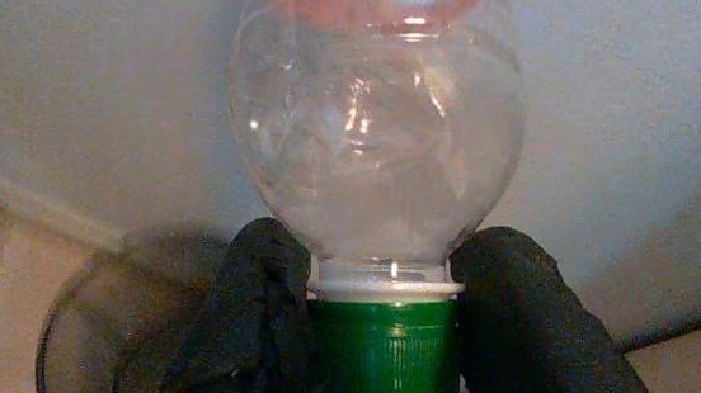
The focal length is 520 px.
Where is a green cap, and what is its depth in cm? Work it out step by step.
Position in the image: (387, 355)
Edges: (321, 358), (456, 358)
Size in the image = 456 - 321 = 135 px
True size ≈ 2.1 cm
Distance = focal length * true size / size in the image = 520 * 2.1 / 135 = 8.1 cm
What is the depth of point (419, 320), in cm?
7.8
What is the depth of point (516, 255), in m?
0.079
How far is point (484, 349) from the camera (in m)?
0.076
